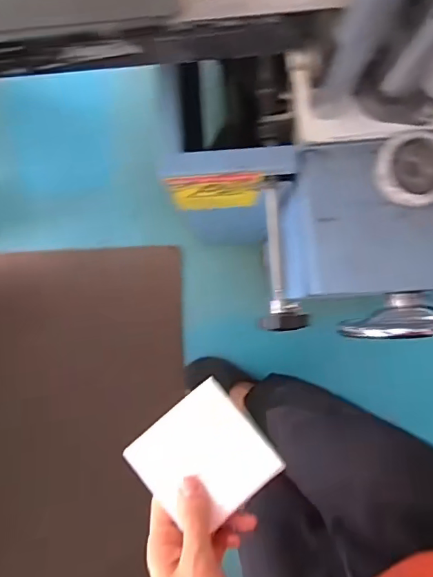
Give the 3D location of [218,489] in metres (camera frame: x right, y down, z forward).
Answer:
(0.001, 0.164, 0.394)

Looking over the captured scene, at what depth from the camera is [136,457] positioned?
1.340 ft

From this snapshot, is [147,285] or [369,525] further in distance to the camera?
[147,285]

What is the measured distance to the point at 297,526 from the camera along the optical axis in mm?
651

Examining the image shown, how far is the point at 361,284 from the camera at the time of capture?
0.56 m

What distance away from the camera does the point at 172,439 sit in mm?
409

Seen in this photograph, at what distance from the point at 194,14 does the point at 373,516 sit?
524 mm

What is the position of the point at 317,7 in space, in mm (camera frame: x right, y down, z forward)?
(78, -216, 369)

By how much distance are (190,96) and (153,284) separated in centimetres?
47.0

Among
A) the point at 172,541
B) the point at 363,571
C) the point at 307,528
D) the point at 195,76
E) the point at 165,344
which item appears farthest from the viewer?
the point at 165,344

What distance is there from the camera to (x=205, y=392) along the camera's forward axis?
0.41m

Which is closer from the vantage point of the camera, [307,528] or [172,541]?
[172,541]

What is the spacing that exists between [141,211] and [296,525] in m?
0.98

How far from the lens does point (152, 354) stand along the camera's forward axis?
1.22 m

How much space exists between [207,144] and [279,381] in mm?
602

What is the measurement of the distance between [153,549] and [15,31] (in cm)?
42.1

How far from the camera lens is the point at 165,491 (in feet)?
1.31

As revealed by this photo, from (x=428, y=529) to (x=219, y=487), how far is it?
0.25 m

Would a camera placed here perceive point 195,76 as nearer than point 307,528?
No

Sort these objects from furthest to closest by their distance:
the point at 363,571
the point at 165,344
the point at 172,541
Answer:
the point at 165,344 → the point at 363,571 → the point at 172,541

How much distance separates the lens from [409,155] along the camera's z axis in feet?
1.66

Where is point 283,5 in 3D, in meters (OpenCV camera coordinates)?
(0.053, -0.222, 0.375)

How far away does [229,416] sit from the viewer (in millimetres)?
400
